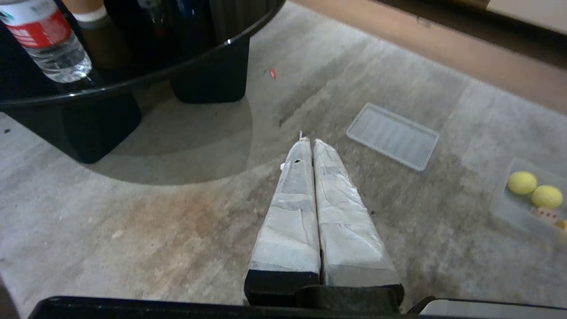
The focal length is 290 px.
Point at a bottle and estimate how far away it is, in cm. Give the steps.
Position in the image: (32, 18)
Edge pixels: (26, 51), (65, 20)
Span in the image = sqrt((65 - 26)**2 + (51 - 20)**2) = 50 px
Real span ~ 6.7 cm
Distance from the camera = focal length * real span / span in the image = 290 * 6.7 / 50 = 38.9 cm
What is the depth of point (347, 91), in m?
1.093
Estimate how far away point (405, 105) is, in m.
1.056
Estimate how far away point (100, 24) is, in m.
0.558
